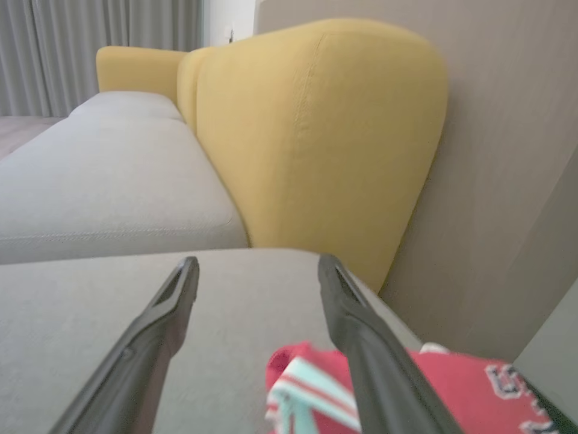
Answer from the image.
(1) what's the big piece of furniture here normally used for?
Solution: Sitting or lounging
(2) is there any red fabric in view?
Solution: Yes, there's red fabric at the bottom of the view.
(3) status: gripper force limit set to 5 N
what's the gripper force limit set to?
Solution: 5 N
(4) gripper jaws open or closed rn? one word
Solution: Open
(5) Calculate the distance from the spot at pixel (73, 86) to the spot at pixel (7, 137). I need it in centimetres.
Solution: around 105.9cm
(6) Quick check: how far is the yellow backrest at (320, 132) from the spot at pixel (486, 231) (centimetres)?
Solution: around 30.6cm
